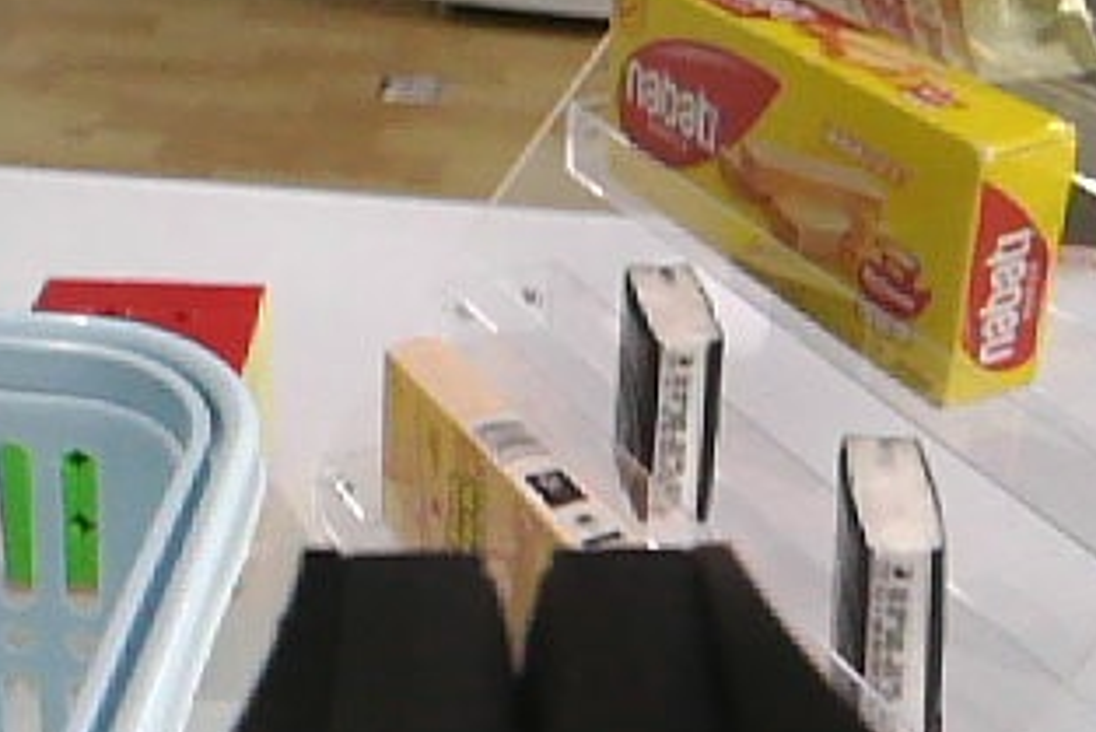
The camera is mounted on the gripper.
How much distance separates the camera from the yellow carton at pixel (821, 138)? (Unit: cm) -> 54.4 cm from the camera.
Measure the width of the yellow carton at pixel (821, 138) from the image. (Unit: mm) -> 89 mm
